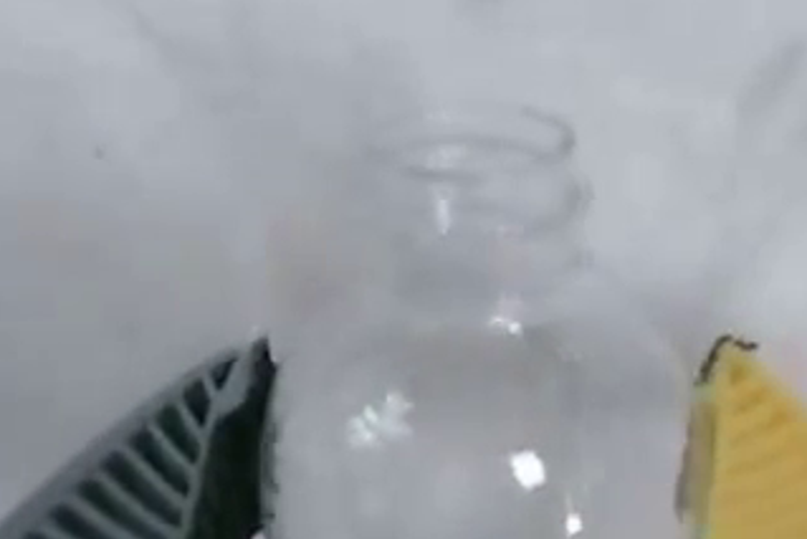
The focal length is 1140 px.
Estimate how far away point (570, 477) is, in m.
0.123
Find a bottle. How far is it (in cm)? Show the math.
Pixel: (474, 439)
Edges: (266, 458), (679, 458)
Apparent size = 679 - 266 = 413 px
Real size ≈ 4.4 cm
Distance from the camera = focal length × real size / apparent size = 1140 × 4.4 / 413 = 12.1 cm
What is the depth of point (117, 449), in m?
0.106
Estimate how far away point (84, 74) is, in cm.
12.0
